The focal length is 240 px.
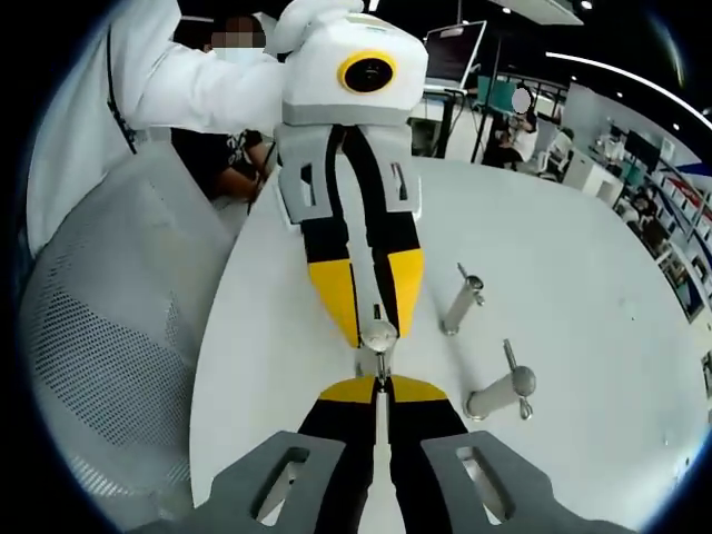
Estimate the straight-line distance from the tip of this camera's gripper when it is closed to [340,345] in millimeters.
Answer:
62

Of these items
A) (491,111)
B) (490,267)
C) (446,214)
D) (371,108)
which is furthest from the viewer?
(491,111)

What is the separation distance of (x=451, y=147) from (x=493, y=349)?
6.826ft

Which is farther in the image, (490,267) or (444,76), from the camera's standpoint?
(444,76)

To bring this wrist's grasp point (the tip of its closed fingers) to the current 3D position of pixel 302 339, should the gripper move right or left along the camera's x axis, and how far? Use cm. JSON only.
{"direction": "left", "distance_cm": 5.9}

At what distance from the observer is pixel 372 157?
129 millimetres

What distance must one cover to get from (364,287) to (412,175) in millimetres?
121

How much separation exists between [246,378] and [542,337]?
0.275m

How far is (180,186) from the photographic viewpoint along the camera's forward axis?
0.191 meters

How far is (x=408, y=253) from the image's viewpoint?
12.6 cm

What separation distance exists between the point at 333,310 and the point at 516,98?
2.025 metres

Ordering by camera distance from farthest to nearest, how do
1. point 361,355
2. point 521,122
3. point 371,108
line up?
1. point 521,122
2. point 361,355
3. point 371,108

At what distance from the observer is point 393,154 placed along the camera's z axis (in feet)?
0.426

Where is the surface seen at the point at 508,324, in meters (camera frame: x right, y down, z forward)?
(0.137, 0.051, 0.200)

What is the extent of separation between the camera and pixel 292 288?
8.58 inches

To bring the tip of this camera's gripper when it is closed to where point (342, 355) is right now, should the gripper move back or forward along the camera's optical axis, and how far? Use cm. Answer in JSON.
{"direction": "forward", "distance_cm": 5.0}

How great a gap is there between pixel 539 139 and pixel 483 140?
900mm

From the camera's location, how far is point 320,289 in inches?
4.35

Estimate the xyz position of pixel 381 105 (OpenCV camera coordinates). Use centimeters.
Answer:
(0.6, -8.9, 10.2)

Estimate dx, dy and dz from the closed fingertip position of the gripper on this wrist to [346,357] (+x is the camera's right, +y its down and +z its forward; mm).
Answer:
(-22, 4, 49)

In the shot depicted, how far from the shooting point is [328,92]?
0.293 feet

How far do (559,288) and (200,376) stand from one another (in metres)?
0.405

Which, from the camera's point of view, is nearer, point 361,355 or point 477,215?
point 361,355

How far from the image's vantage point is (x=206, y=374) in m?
0.149

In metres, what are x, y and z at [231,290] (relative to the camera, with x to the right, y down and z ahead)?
(-0.140, 0.019, 0.210)

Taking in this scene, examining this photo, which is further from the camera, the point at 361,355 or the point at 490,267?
the point at 490,267

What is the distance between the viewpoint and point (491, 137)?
1732 millimetres
